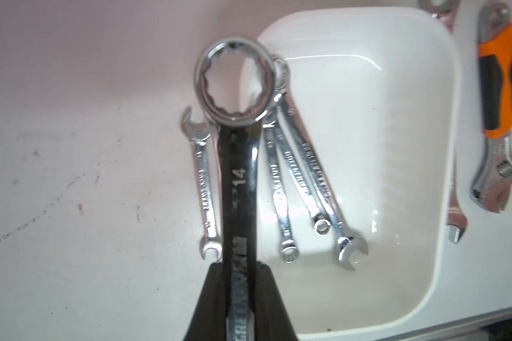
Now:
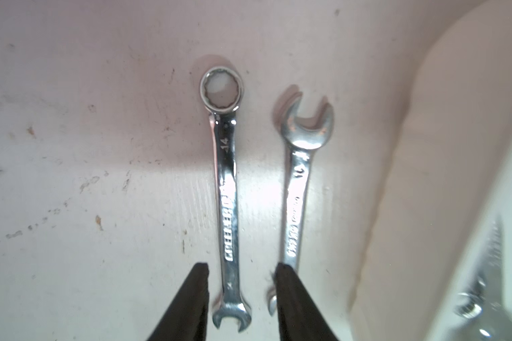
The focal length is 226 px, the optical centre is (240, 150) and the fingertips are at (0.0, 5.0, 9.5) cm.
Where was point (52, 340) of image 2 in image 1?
[49, 314]
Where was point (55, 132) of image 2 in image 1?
[51, 152]
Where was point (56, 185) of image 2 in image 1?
[51, 187]
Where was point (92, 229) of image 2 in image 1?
[76, 214]
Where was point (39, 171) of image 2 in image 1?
[41, 178]
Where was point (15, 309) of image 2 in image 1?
[21, 289]
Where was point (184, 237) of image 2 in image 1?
[138, 211]
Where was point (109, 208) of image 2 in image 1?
[87, 197]
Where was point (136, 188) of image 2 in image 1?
[103, 181]
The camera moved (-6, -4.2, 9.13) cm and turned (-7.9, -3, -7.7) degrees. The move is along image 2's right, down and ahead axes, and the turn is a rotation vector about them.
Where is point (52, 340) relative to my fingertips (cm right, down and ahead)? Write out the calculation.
Same point in image 1: (49, 314)
Lens distortion: small
Corrected for the turn = (49, 314) rotated by (7.9, 3, 7.7) degrees = (66, 243)
Shift in y = 243 - 340 = -97 px
Pixels from centre = 243 - 150 = 93 px
Depth = (focal length * move down - pixels from centre * move ahead) / shift = (226 * (-4.2) - 93 * 9.13) / (-97) = (-949.2 - 849.09) / (-97) = -1798.29 / (-97) = 18.5 cm
Right of the camera: about -15.5 cm
Down from the camera: about 14.7 cm
Offset = (right, down, depth) - fingertips = (-15.5, 14.7, 18.5) - (0.0, 5.0, 9.5) = (-15.5, 9.7, 9.0) cm
Would the fingertips close on that exact spot? no
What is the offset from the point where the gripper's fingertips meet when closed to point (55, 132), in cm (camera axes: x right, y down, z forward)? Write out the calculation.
Same point in image 1: (51, 152)
Lens distortion: small
Corrected for the turn = (51, 152) rotated by (7.9, 3, 7.7) degrees = (71, 97)
Shift in y = 97 - 132 = -35 px
Pixels from centre = 97 - 150 = -53 px
Depth = (focal length * move down - pixels from centre * move ahead) / shift = (226 * (-4.2) - (-53) * 9.13) / (-35) = (-949.2 - (-483.89)) / (-35) = -465.31 / (-35) = 13.3 cm
Right of the camera = (x - centre x) * depth / focal length = (55 - 240) * 13.3 / 226 = -10.9 cm
Down from the camera = (y - centre y) * depth / focal length = (132 - 150) * 13.3 / 226 = -1.1 cm
Offset = (right, down, depth) - fingertips = (-10.9, -1.1, 13.3) - (0.0, 5.0, 9.5) = (-10.9, -6.1, 3.8) cm
Would the fingertips close on that exact spot? no
